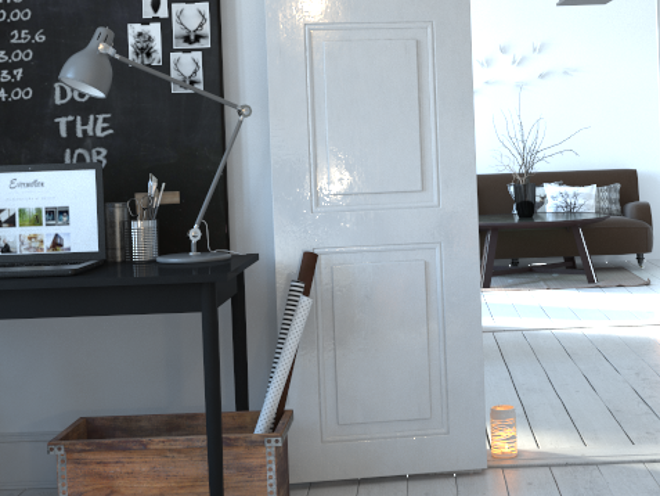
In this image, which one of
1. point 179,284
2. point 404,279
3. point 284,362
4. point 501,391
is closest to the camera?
point 179,284

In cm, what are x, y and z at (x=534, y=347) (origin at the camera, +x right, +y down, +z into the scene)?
(109, 53, 654)

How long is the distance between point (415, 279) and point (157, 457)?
100cm

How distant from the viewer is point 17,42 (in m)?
4.07

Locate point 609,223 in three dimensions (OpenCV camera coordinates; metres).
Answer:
(2.31, -0.20, 10.03)

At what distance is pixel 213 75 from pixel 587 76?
7413mm

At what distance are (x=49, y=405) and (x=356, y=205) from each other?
4.07 ft

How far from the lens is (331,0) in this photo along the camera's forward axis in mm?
3899

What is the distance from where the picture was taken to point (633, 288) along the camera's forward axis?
8.88 metres

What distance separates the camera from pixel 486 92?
10.9 m

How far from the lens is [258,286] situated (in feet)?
13.6

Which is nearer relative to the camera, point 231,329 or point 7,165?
point 7,165

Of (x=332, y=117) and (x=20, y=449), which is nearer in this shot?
(x=332, y=117)

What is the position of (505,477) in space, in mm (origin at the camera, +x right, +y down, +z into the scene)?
(573, 743, 4021)

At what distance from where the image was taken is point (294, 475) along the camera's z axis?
400 cm

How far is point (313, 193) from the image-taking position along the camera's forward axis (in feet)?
12.9

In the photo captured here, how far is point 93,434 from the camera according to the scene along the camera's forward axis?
154 inches

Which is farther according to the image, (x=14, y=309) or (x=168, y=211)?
(x=168, y=211)

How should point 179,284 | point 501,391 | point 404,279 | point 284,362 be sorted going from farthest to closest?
point 501,391, point 404,279, point 284,362, point 179,284

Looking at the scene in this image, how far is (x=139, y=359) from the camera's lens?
419 centimetres

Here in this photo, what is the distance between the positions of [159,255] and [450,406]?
1.07 m

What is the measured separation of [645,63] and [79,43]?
305 inches

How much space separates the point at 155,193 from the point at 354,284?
27.4 inches
